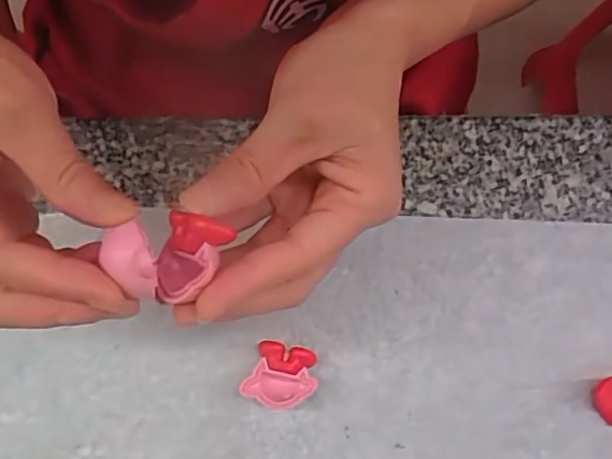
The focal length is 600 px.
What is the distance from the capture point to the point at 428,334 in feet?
1.077

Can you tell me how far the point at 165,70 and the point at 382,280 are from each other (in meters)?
0.209

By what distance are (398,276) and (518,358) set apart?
7.8 cm

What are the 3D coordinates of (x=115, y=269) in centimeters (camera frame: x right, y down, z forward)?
(-6.6, 1.4, 20.8)

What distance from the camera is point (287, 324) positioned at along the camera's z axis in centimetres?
33.1

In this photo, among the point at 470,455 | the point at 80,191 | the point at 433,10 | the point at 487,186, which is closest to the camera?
the point at 80,191

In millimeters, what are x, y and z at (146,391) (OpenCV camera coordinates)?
(-87, 89, 326)

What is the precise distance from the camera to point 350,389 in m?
0.324

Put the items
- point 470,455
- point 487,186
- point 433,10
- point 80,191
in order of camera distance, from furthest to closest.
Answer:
point 487,186
point 470,455
point 433,10
point 80,191

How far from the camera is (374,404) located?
322 millimetres

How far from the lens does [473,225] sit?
0.342 metres

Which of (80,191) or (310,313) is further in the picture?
(310,313)

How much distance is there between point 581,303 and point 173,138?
25.1 cm

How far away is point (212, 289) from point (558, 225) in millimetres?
218

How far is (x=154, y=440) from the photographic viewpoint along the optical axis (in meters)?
0.322

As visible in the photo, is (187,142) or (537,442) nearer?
(537,442)

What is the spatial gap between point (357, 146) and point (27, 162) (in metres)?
0.117

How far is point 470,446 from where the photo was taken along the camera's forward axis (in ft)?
1.035

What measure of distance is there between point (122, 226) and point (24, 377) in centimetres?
17.0

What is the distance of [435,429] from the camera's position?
1.039 feet

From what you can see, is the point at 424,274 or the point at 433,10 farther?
the point at 424,274

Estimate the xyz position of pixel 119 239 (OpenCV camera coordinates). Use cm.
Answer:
(-6.5, 0.3, 21.1)

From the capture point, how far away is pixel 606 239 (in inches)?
13.24
